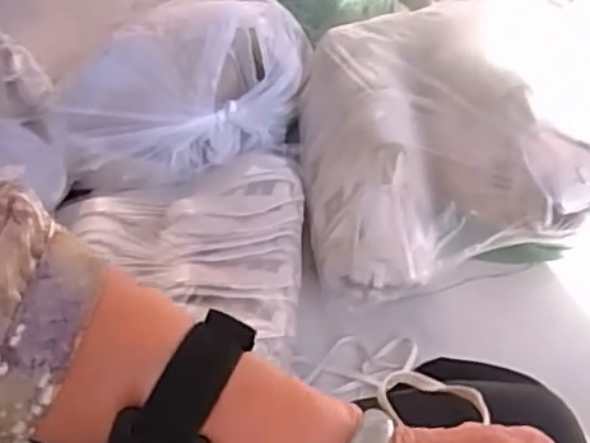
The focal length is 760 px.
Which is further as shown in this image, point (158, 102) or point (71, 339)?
point (158, 102)

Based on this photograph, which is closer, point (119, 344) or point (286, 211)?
point (119, 344)

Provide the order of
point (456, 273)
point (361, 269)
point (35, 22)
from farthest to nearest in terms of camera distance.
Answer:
1. point (35, 22)
2. point (456, 273)
3. point (361, 269)

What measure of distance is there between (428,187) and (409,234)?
0.059 metres

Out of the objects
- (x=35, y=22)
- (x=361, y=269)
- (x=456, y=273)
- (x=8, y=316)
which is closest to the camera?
(x=8, y=316)

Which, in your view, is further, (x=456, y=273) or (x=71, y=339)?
(x=456, y=273)

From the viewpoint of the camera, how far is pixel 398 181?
89.0cm

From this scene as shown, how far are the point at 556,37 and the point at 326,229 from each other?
0.438 metres

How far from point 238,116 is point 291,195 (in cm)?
12.1

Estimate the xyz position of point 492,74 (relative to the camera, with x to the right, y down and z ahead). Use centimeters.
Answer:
(23.3, -17.5, 90.1)

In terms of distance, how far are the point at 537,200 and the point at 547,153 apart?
6.1 centimetres

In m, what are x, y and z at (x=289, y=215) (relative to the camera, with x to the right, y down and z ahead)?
(-0.006, -0.007, 0.895)

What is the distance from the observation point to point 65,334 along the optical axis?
0.260m

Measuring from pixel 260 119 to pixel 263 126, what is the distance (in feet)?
0.054

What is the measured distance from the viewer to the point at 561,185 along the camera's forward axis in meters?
0.808

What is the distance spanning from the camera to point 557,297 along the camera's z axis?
0.944 m

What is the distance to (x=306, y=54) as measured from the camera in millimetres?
1049

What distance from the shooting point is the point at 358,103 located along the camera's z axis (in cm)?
89.7

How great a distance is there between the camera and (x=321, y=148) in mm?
958

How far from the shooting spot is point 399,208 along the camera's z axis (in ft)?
2.916

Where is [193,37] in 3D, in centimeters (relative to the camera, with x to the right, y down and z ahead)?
(-11.5, -20.8, 84.3)

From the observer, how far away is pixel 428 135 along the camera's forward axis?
85.3 centimetres

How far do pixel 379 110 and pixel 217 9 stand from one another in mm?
220
